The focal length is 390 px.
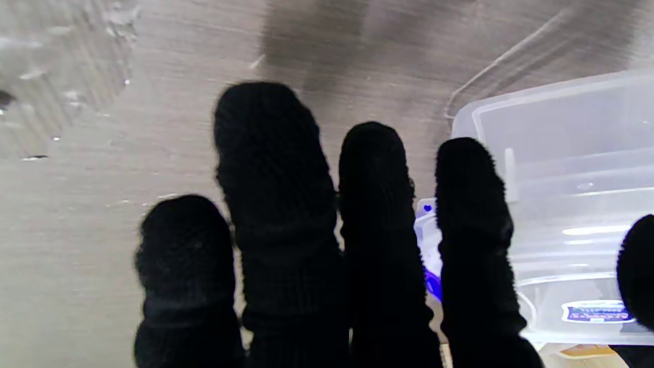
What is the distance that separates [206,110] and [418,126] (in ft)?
0.297

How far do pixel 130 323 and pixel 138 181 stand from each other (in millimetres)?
184

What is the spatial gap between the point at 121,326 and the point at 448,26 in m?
0.315

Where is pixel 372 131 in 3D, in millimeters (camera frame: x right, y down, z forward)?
(13, -15, 109)

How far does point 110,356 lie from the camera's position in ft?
1.214

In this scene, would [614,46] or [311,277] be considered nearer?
[311,277]

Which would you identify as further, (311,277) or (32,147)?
(32,147)

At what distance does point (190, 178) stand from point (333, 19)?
3.92 inches

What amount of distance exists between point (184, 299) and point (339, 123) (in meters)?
0.100

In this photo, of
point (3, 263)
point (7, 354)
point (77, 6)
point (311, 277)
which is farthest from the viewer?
point (7, 354)

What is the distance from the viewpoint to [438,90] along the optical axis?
16.2 centimetres

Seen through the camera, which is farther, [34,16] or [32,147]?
[32,147]

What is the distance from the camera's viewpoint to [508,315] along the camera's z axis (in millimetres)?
103

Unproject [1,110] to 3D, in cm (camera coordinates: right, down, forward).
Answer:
(-11.0, -2.5, 14.5)

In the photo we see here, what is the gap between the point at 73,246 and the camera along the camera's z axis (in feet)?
0.716

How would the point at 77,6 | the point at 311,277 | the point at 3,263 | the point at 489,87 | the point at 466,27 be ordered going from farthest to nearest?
the point at 3,263 > the point at 489,87 > the point at 466,27 > the point at 77,6 > the point at 311,277

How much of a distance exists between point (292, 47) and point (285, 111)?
0.208 feet

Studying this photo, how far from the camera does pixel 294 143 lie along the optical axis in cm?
8.4

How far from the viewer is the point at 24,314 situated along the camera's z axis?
0.903 feet

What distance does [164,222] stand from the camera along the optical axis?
0.097 meters

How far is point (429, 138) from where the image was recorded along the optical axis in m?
0.187

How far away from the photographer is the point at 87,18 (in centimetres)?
12.3

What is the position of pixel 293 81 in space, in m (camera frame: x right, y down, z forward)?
(-0.012, -0.038, 0.151)
